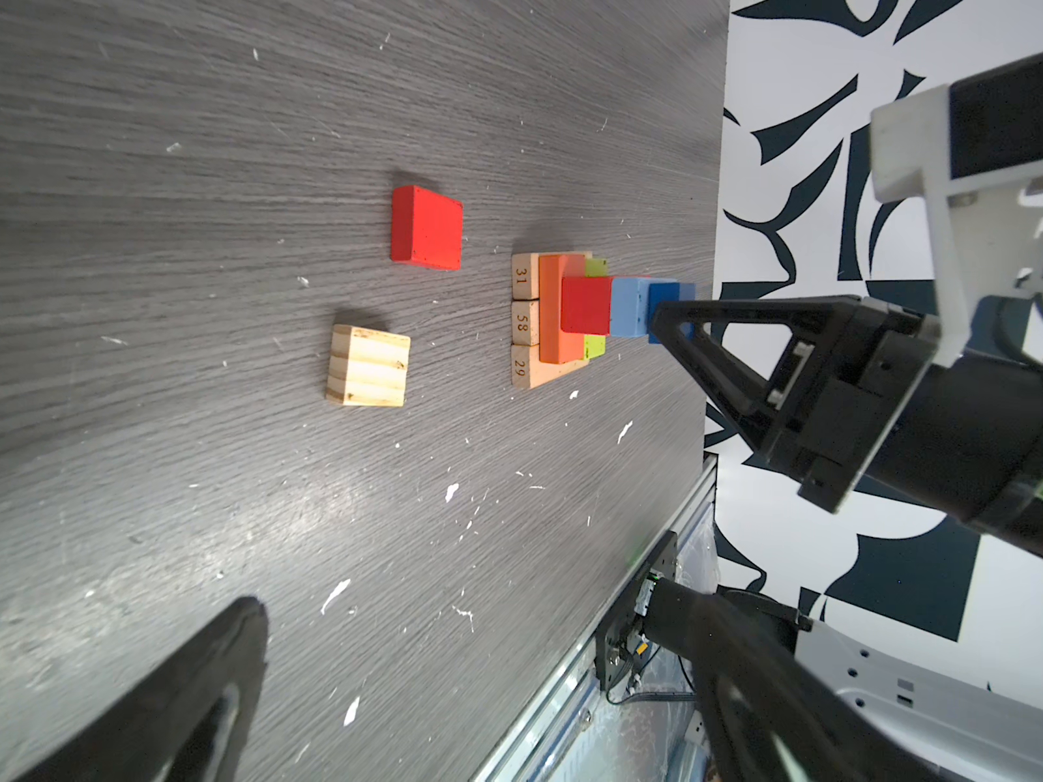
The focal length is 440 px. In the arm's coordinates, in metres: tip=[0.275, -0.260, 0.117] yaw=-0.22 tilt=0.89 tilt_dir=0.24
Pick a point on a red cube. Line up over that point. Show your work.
Red cube: at (424, 213)
Spot straight below the gripper: (260, 498)
Gap right in the picture ≈ 0.066 m
Gap up in the picture ≈ 0.104 m
Picture right, in the arm's axes = (cos(yaw), sin(yaw)) = (cos(-0.22), sin(-0.22)) = (0.976, -0.218)
Picture up, in the arm's axes = (-sin(yaw), cos(yaw)) = (0.218, 0.976)
Move = gap right * picture right + gap up * picture up = 0.066 * (0.976, -0.218) + 0.104 * (0.218, 0.976) = (0.087, 0.087) m
Goal = tip + move = (0.275, -0.260) + (0.087, 0.087) = (0.362, -0.173) m
Length of the move = sqrt(0.087^2 + 0.087^2) = 0.123 m
Lined up already (within 0.02 m)? 0.123 >= 0.02, so no
